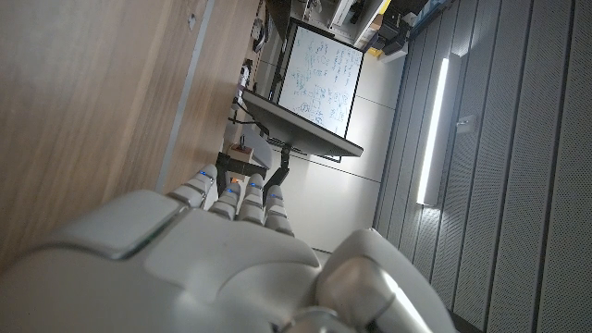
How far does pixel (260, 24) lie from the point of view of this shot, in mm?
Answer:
854 mm.
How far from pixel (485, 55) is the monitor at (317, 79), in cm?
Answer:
130.4 cm.
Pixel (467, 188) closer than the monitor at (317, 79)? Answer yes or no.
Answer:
Yes.
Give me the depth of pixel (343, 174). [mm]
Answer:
2364 mm.
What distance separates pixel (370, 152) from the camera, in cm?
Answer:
239.0 cm.
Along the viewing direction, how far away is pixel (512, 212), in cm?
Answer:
118.5 cm.
